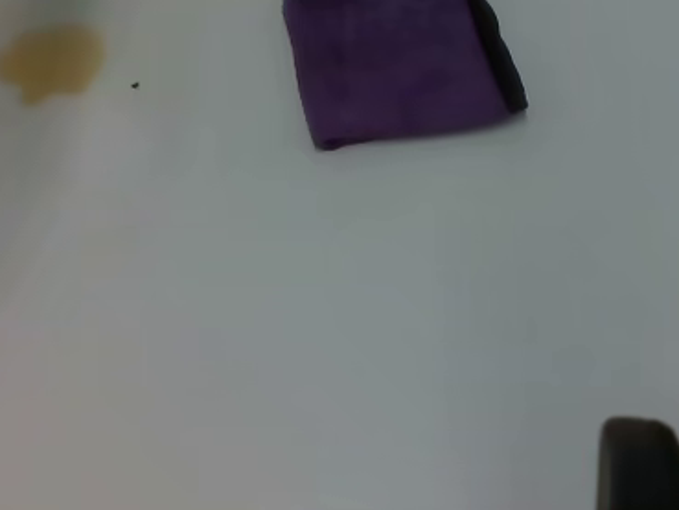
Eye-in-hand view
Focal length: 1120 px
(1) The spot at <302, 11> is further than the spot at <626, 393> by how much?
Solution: The camera's distance to the spot at <302, 11> is greater than its distance to the spot at <626, 393> by 10.8cm.
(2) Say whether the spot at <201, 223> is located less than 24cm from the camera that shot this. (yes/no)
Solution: No.
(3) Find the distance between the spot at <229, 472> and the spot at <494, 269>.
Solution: The straight-line distance between the spot at <229, 472> and the spot at <494, 269> is 15.2cm.
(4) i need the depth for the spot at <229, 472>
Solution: The spot at <229, 472> is at a depth of 48.9cm.
